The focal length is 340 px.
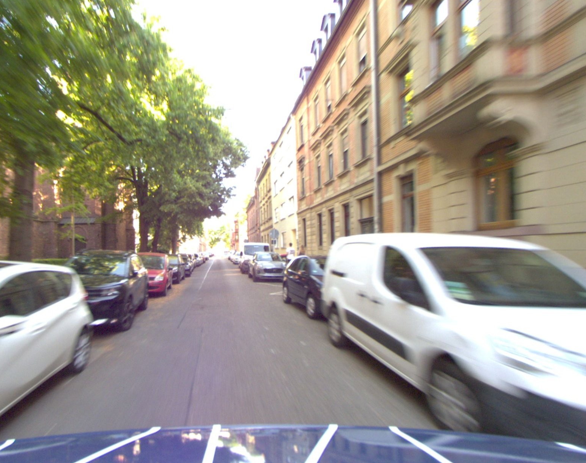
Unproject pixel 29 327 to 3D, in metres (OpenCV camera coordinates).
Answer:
(-2.71, 0.98, 3.02)

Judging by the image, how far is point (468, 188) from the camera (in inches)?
383

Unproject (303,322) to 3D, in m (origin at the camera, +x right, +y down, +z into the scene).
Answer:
(0.17, 2.16, 8.33)

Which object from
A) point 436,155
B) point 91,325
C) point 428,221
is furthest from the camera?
point 428,221

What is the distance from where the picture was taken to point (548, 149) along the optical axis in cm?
770

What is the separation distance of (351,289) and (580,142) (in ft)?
16.2

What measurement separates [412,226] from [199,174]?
59.8 ft

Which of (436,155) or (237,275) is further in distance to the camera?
(237,275)

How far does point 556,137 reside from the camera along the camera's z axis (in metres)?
7.60

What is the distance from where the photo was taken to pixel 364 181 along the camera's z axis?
15.6 m

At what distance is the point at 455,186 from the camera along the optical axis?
33.2 feet

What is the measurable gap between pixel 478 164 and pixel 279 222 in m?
26.2

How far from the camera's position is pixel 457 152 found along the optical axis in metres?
9.99

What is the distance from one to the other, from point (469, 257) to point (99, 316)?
5685mm

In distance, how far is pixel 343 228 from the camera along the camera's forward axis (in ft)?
60.3

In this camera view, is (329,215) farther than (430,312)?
Yes

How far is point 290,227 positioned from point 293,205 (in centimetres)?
198

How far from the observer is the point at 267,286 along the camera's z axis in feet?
52.8

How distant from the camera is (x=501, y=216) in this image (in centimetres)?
909

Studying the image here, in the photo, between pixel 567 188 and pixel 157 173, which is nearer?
pixel 567 188

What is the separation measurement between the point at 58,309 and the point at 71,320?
242 mm

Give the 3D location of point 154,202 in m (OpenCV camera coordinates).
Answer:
(-13.13, -2.74, 30.71)

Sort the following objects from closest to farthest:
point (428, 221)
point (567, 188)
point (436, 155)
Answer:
point (567, 188) → point (436, 155) → point (428, 221)
